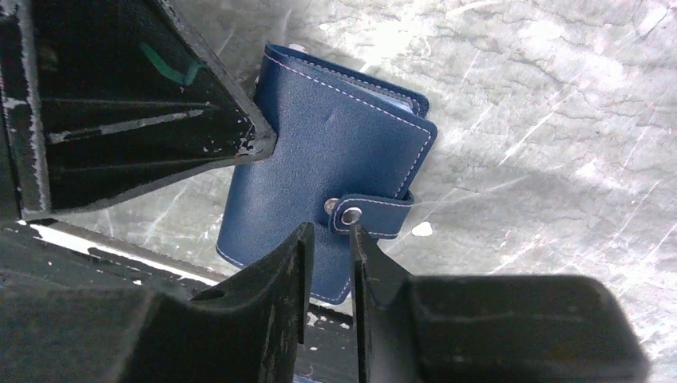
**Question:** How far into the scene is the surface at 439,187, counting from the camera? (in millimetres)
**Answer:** It's about 171 millimetres away.

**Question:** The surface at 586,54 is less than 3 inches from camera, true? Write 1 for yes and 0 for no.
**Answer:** 0

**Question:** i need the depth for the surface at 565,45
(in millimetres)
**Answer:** 140 millimetres or so.

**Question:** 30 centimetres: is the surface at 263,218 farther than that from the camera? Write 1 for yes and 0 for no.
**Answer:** 0

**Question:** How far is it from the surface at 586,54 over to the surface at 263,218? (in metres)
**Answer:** Close to 0.156 metres.

